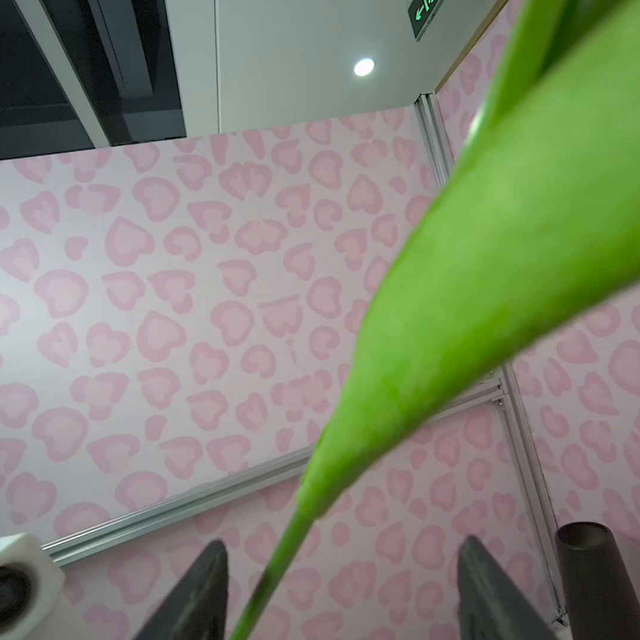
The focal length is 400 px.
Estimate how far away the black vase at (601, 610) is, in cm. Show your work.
Actual size: about 8.7 cm
Edges: (569, 622), (636, 598)
Size in the image = sqrt((636 - 569)^2 + (622 - 598)^2) = 71 px
Depth = focal length * actual size / size in the image = 400 * 8.7 / 71 = 49.0 cm
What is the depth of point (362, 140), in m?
0.774
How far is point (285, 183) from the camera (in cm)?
72.2
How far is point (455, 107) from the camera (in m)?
0.747
